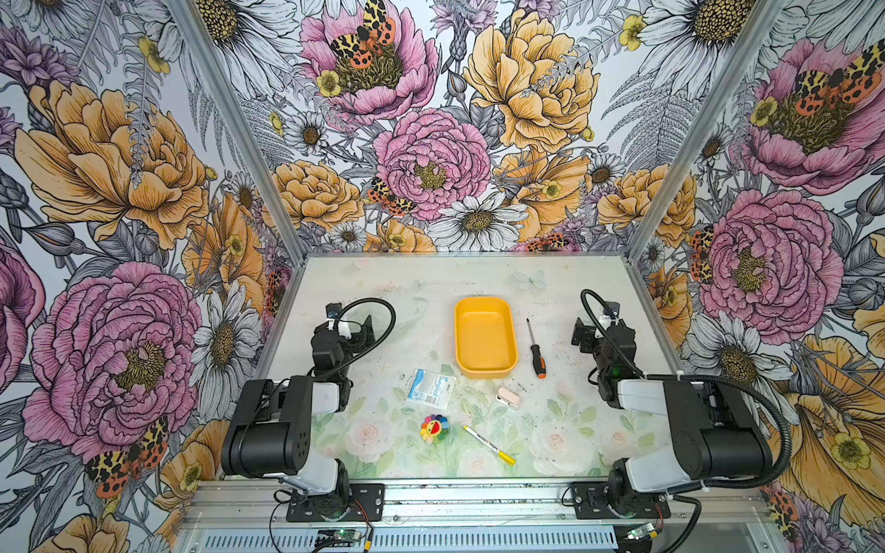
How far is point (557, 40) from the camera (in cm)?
78.8
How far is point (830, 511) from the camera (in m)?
0.630
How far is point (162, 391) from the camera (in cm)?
68.3
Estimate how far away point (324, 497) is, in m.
0.648
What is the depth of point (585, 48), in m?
0.803
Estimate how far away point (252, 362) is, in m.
0.992
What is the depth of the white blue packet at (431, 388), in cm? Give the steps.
Real size ≈ 10.9 cm
Opposite edges: (411, 382), (451, 394)
Size in the image = sqrt((451 - 411)^2 + (394 - 382)^2) = 42 px
Focal length ≈ 350 px
Distance from the camera = focal length * real size / size in the image = 350 * 10.9 / 42 = 90.8 cm
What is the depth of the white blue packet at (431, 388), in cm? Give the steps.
Real size ≈ 8.7 cm
Opposite edges: (426, 405), (436, 372)
Size in the image = sqrt((436 - 426)^2 + (405 - 372)^2) = 34 px
Distance from the camera = focal length * real size / size in the image = 350 * 8.7 / 34 = 89.6 cm
